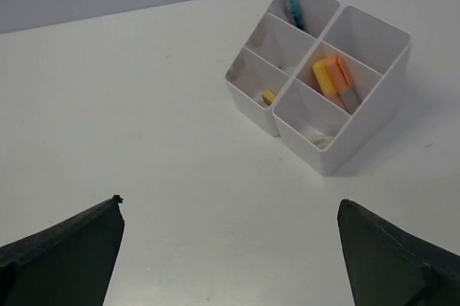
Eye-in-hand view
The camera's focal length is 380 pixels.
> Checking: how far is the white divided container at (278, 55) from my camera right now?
22.4 inches
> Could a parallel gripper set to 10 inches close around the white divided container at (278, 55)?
yep
